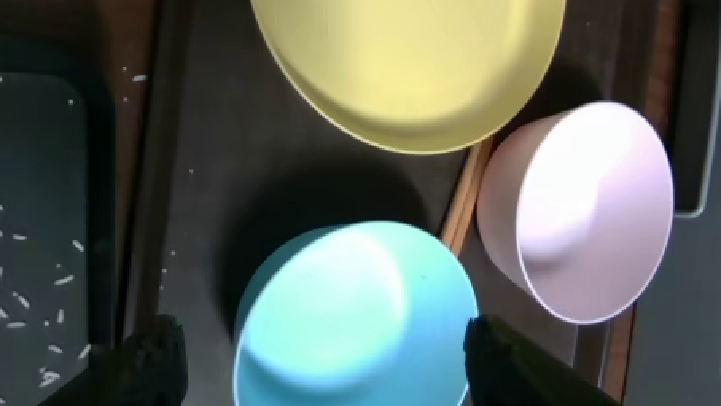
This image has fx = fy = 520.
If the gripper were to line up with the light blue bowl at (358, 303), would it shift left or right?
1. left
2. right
2.
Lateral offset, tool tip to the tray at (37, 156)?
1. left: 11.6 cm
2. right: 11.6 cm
1.
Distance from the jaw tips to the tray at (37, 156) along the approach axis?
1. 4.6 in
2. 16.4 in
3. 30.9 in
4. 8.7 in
1.
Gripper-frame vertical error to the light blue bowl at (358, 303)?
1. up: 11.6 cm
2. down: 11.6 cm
2.
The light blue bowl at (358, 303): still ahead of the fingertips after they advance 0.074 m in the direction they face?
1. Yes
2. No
1.
